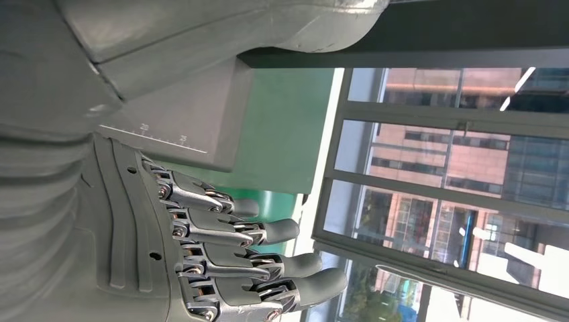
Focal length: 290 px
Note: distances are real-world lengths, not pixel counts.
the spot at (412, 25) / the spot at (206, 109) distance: 0.228 metres
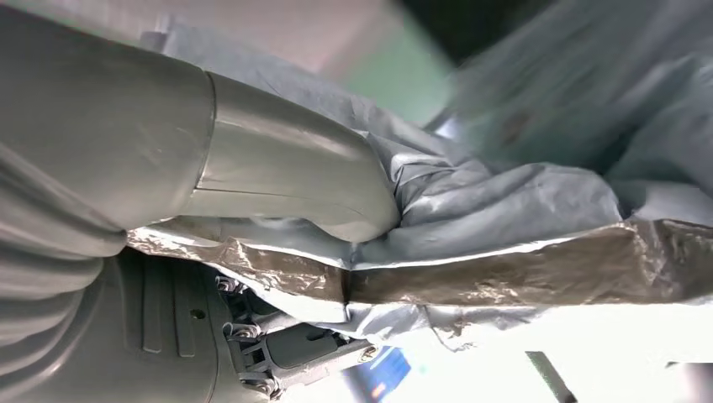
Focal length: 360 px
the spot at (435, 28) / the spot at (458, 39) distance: 0.022 metres
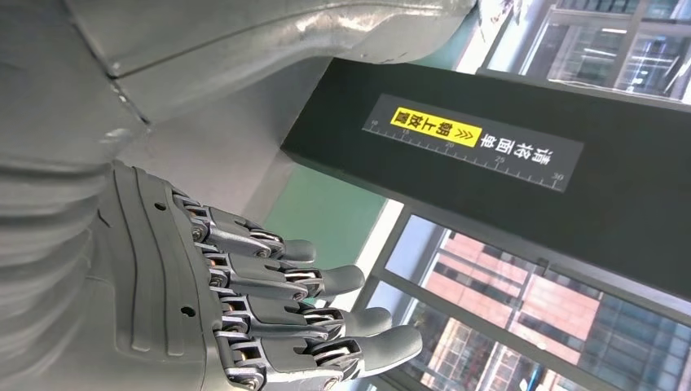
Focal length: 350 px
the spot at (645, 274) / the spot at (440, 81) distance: 0.236 metres
